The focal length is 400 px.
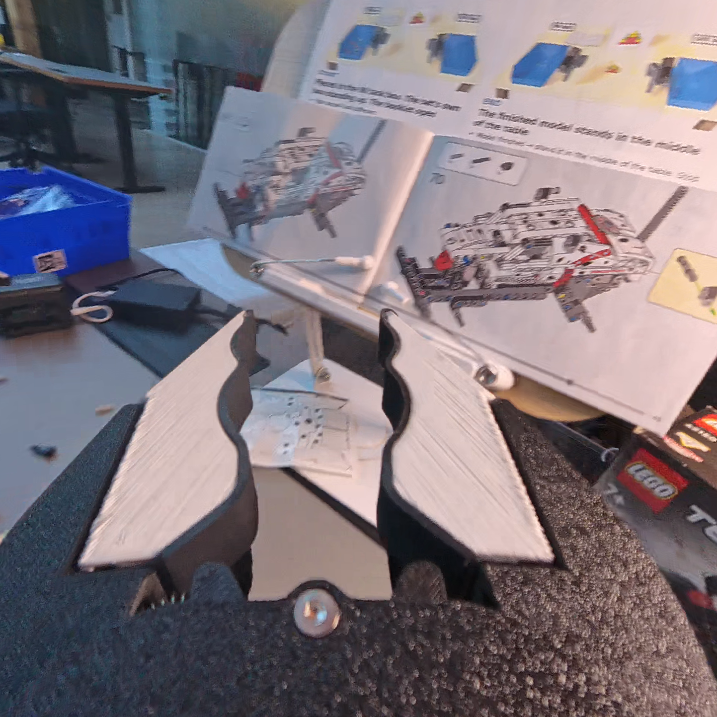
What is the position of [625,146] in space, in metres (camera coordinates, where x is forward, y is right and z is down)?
(0.241, 0.148, -0.119)

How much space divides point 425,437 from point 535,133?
249 mm

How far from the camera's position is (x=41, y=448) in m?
0.313

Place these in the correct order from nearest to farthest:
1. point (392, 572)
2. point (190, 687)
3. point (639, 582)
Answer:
1. point (190, 687)
2. point (639, 582)
3. point (392, 572)

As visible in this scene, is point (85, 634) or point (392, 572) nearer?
point (85, 634)

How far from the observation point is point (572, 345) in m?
0.250

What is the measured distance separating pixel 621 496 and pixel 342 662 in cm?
30.7

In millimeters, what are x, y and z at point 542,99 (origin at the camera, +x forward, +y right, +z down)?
(256, 110, -158)

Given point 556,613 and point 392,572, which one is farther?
point 392,572

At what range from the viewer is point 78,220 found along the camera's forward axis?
0.529 m

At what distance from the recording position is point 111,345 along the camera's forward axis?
450 mm

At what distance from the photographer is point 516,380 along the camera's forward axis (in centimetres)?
26.8

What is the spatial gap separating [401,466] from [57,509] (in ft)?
0.202

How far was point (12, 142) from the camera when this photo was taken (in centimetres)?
270.7

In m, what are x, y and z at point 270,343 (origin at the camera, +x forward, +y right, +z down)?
(0.527, -0.121, -0.019)

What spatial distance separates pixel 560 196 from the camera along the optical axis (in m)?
0.251

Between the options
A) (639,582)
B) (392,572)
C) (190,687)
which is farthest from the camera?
(392,572)

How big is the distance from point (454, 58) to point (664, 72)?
0.388 ft

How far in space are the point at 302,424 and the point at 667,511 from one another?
10.91 inches

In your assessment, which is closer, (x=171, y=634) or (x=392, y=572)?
(x=171, y=634)

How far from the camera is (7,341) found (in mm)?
418

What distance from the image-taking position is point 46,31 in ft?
14.390
